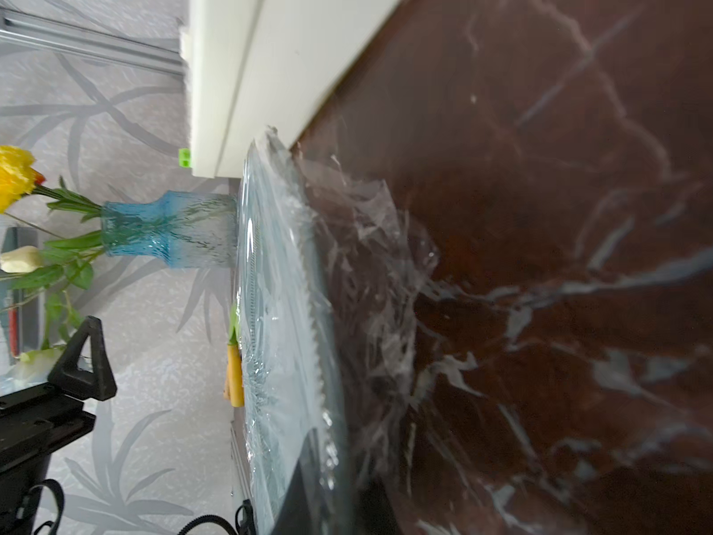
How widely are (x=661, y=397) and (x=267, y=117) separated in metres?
0.215

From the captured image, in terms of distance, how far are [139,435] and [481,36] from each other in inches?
31.72

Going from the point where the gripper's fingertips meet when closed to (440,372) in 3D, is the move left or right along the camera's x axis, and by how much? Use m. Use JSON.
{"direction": "right", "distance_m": 0.038}

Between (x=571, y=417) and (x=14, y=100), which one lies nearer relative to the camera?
(x=571, y=417)

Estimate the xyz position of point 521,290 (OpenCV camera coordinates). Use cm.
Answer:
(4.6, 0.6, 8.9)

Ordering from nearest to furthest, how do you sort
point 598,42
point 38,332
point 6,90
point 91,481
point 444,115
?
point 598,42, point 444,115, point 38,332, point 6,90, point 91,481

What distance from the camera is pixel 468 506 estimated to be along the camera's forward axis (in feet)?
0.348

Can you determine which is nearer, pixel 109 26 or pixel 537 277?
pixel 537 277

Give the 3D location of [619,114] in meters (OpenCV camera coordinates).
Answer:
(0.056, -0.031, 0.070)

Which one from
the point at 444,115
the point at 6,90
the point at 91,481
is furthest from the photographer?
the point at 91,481

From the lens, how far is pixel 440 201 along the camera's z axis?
0.114 meters

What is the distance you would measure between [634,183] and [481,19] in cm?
6.6

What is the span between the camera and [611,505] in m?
0.073

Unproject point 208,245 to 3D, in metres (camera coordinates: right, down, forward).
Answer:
(-0.250, -0.033, 0.484)

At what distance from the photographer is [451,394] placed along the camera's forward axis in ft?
0.367

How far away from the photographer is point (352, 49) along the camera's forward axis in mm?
149

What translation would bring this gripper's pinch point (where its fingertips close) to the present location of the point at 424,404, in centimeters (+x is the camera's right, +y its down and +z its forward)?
(3.4, 0.0, 2.9)

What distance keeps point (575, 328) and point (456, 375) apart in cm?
4.2

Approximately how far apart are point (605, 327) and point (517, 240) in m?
0.028

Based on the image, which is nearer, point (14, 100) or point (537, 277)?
point (537, 277)

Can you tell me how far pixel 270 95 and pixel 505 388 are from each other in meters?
0.180

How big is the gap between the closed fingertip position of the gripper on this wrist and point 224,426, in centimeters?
72.4

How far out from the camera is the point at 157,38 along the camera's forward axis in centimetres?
52.4

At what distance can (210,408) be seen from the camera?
0.662 m

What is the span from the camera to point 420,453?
12.7 centimetres

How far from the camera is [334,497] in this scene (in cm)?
6.0

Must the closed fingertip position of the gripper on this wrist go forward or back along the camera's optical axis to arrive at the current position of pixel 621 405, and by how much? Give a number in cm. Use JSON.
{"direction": "back", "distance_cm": 2.4}
